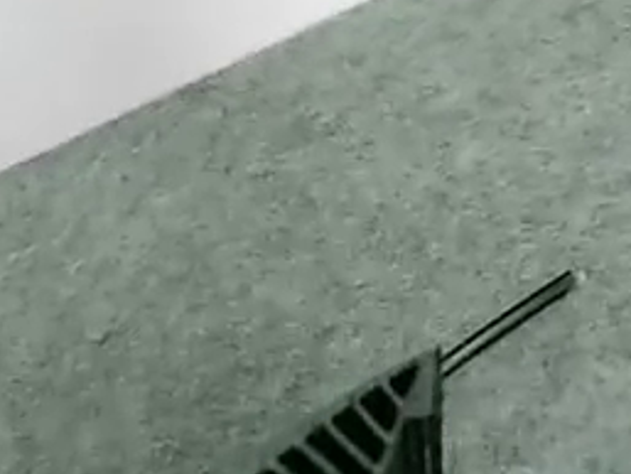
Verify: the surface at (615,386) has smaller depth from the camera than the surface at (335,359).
Yes.
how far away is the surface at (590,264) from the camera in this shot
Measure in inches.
12.2 in.
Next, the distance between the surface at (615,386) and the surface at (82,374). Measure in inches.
6.9 in.
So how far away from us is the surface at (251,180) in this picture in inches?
15.7 in.
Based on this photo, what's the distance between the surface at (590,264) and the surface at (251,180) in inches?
5.4 in.
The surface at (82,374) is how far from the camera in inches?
14.5 in.
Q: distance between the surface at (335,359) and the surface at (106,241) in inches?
4.7 in.
